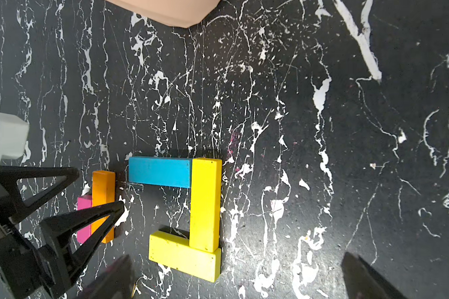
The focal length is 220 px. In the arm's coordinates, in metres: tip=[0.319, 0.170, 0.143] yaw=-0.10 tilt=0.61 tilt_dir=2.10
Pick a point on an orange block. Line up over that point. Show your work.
Orange block: at (103, 178)
Going straight down, the gripper lands at: (294, 197)
Error right in the picture ≈ -0.245 m
Error up in the picture ≈ 0.005 m
Picture right, in the arm's axes = (cos(yaw), sin(yaw)) = (cos(-0.10), sin(-0.10)) = (0.995, -0.100)
Picture up, in the arm's axes = (-sin(yaw), cos(yaw)) = (0.100, 0.995)
Move = error right · picture right + error up · picture up = -0.245 · (0.995, -0.100) + 0.005 · (0.100, 0.995) = (-0.243, 0.029) m
Goal = tip + move = (0.319, 0.170) + (-0.243, 0.029) = (0.076, 0.199) m
Distance to move = √((-0.243)² + 0.029²) = 0.245 m
Lined up already (within 0.02 m)? 0.245 ≥ 0.02, so no
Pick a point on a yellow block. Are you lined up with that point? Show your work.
Yellow block: at (173, 253)
Going straight down, the gripper lands at: (294, 197)
Error right in the picture ≈ -0.133 m
Error up in the picture ≈ -0.068 m
Picture right, in the arm's axes = (cos(yaw), sin(yaw)) = (cos(-0.10), sin(-0.10)) = (0.995, -0.100)
Picture up, in the arm's axes = (-sin(yaw), cos(yaw)) = (0.100, 0.995)
Move = error right · picture right + error up · picture up = -0.133 · (0.995, -0.100) + (-0.068) · (0.100, 0.995) = (-0.139, -0.054) m
Goal = tip + move = (0.319, 0.170) + (-0.139, -0.054) = (0.180, 0.116) m
Distance to move = √((-0.139)² + (-0.054)²) = 0.149 m
Lined up (within 0.02 m)? 0.149 ≥ 0.02, so no
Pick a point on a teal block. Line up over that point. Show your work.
Teal block: at (157, 171)
Going straight down, the gripper lands at: (294, 197)
Error right in the picture ≈ -0.155 m
Error up in the picture ≈ 0.018 m
Picture right, in the arm's axes = (cos(yaw), sin(yaw)) = (cos(-0.10), sin(-0.10)) = (0.995, -0.100)
Picture up, in the arm's axes = (-sin(yaw), cos(yaw)) = (0.100, 0.995)
Move = error right · picture right + error up · picture up = -0.155 · (0.995, -0.100) + 0.018 · (0.100, 0.995) = (-0.152, 0.033) m
Goal = tip + move = (0.319, 0.170) + (-0.152, 0.033) = (0.167, 0.203) m
Distance to move = √((-0.152)² + 0.033²) = 0.156 m
Lined up already (within 0.02 m)? 0.156 ≥ 0.02, so no
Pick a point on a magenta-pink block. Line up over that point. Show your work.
Magenta-pink block: at (81, 200)
Going straight down, the gripper lands at: (294, 197)
Error right in the picture ≈ -0.290 m
Error up in the picture ≈ -0.027 m
Picture right, in the arm's axes = (cos(yaw), sin(yaw)) = (cos(-0.10), sin(-0.10)) = (0.995, -0.100)
Picture up, in the arm's axes = (-sin(yaw), cos(yaw)) = (0.100, 0.995)
Move = error right · picture right + error up · picture up = -0.290 · (0.995, -0.100) + (-0.027) · (0.100, 0.995) = (-0.291, 0.002) m
Goal = tip + move = (0.319, 0.170) + (-0.291, 0.002) = (0.028, 0.172) m
Distance to move = √((-0.291)² + 0.002²) = 0.291 m
Lined up already (within 0.02 m)? 0.291 ≥ 0.02, so no
